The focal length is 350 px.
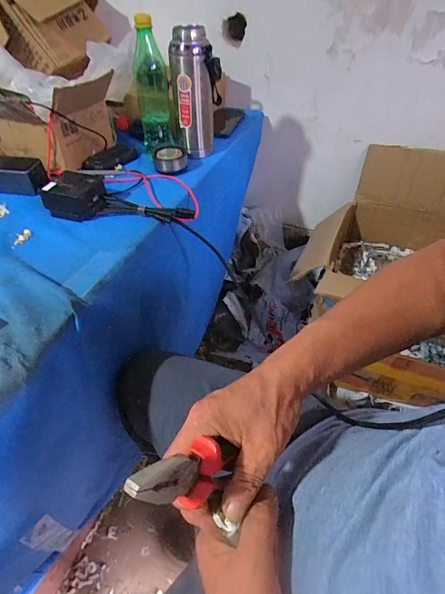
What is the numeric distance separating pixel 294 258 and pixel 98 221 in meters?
0.709

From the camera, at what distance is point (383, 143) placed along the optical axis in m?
0.904

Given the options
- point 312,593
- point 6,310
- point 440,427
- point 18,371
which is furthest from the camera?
point 6,310

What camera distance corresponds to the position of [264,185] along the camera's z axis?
3.417 feet

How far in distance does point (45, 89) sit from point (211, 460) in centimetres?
87.5

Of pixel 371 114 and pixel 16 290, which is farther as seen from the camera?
pixel 371 114

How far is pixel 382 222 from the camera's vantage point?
959 mm

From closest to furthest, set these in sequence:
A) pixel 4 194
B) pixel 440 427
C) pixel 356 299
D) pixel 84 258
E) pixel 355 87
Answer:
pixel 440 427, pixel 356 299, pixel 84 258, pixel 4 194, pixel 355 87

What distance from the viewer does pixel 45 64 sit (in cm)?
81.2

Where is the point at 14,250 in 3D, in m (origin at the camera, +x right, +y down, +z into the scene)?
(-0.306, -0.068, 0.522)

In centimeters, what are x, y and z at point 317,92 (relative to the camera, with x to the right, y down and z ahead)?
(23.9, -51.2, 88.7)

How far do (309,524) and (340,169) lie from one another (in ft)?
3.015

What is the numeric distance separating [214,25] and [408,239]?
75.7 cm

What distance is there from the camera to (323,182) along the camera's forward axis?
3.333 ft

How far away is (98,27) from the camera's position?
892 millimetres

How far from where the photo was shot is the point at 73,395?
0.479m

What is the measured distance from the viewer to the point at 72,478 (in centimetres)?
55.2

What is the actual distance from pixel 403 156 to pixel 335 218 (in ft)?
0.705

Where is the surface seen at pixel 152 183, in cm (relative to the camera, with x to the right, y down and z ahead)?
(-13.5, -22.0, 68.3)

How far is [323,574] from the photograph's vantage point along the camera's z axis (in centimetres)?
22.6

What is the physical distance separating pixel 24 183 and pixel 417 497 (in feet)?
2.336

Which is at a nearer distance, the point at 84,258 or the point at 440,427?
the point at 440,427
